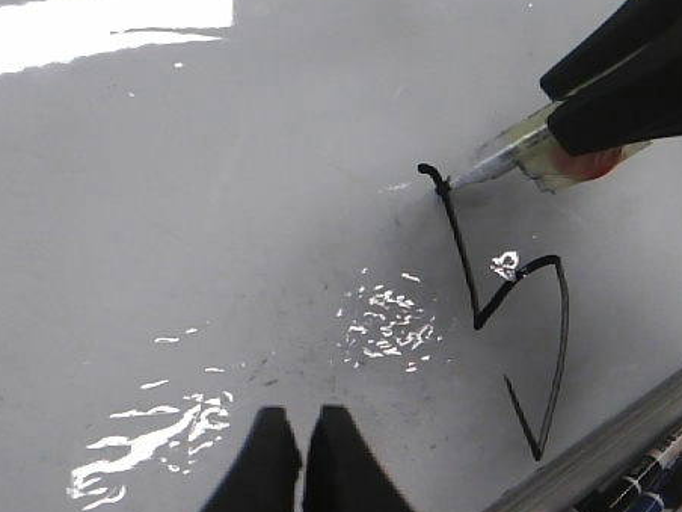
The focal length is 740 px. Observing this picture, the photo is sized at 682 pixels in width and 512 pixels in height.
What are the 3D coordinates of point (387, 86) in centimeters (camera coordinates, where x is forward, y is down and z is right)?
(32.6, -7.4, 2.0)

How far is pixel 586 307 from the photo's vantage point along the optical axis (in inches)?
14.33

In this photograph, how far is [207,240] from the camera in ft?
0.874

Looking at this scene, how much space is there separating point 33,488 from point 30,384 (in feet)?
0.101

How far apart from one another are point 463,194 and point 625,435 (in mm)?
134

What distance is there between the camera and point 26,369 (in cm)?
22.7

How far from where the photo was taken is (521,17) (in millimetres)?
380

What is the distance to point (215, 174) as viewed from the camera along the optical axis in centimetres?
27.3

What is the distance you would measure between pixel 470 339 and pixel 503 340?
0.74 inches

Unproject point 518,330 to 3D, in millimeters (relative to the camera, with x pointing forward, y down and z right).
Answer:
(338, 33, 79)

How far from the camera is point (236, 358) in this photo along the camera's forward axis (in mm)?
263

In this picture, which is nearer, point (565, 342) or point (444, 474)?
point (444, 474)

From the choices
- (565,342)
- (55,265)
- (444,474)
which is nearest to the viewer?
(55,265)

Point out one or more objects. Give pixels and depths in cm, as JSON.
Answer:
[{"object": "rail", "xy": [635, 417], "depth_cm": 36.2}]

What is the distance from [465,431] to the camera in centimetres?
31.1

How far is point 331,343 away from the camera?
285mm

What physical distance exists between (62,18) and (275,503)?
0.222 m

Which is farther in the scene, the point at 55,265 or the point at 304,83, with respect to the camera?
the point at 304,83
